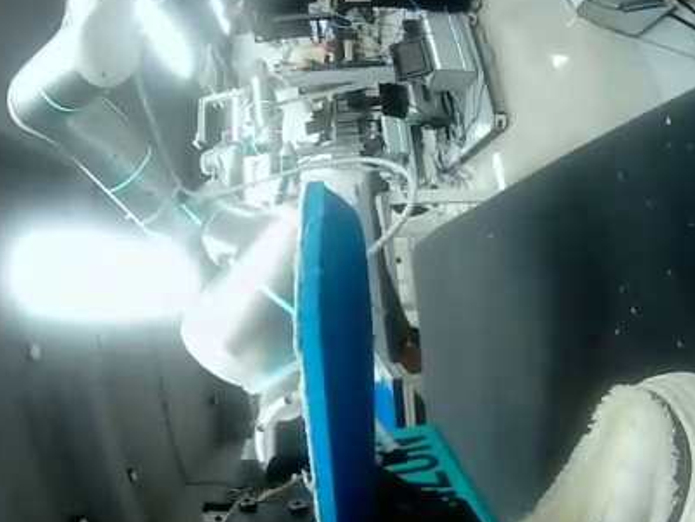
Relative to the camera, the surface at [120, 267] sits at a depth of 2.664 metres.
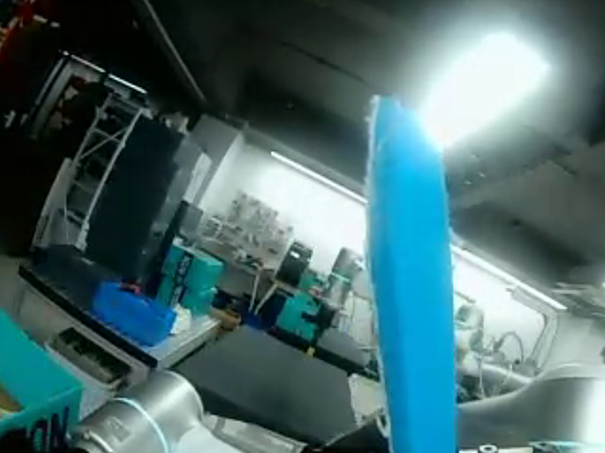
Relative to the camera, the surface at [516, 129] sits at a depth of 2.987 metres.
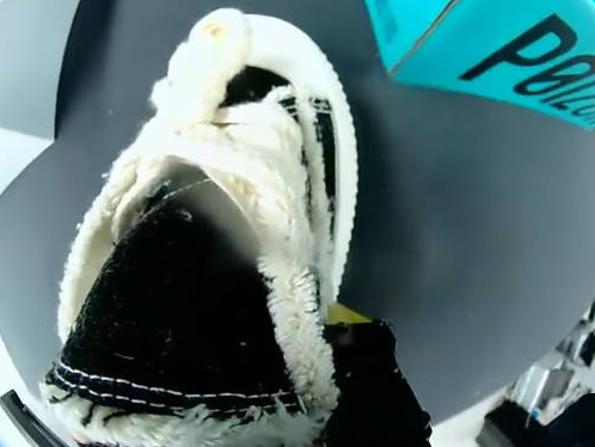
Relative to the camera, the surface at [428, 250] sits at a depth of 0.171 metres.
